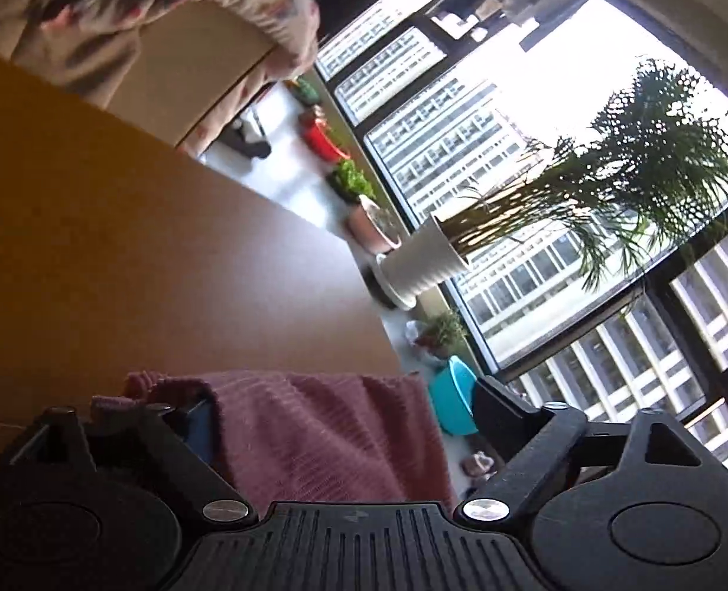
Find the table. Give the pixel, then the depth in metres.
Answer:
(117, 252), 0.232 metres

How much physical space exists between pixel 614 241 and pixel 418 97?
165.5 cm

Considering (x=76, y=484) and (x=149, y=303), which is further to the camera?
(x=149, y=303)

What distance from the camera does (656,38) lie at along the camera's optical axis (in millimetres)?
1732

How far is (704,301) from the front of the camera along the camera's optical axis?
5.325 feet

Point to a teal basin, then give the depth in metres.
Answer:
[451,397], 1.754 metres

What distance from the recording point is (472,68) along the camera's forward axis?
256.1 cm

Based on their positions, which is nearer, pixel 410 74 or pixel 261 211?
pixel 261 211

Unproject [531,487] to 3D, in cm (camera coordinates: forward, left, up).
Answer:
(6.9, -2.9, -3.4)

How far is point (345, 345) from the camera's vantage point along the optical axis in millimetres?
406

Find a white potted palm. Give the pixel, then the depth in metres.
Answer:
[431,264], 2.001 metres

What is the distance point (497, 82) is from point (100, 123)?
8.783ft

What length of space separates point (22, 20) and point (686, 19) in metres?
2.818

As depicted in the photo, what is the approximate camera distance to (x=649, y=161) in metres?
1.645

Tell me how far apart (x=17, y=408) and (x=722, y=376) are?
7.458 ft

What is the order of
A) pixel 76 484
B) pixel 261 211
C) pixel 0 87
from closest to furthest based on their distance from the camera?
pixel 76 484 < pixel 0 87 < pixel 261 211

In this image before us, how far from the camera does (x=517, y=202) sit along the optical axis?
1.905m

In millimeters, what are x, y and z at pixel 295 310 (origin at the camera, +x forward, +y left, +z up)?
(365, 57, -13)

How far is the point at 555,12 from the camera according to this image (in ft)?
5.865

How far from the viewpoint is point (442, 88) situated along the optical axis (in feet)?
8.783
